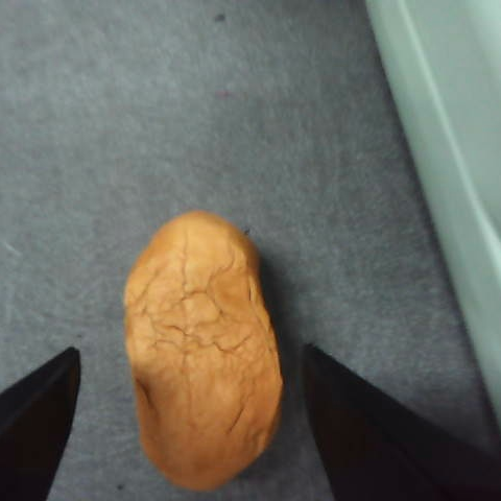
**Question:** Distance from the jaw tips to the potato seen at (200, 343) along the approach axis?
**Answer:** 22 millimeters.

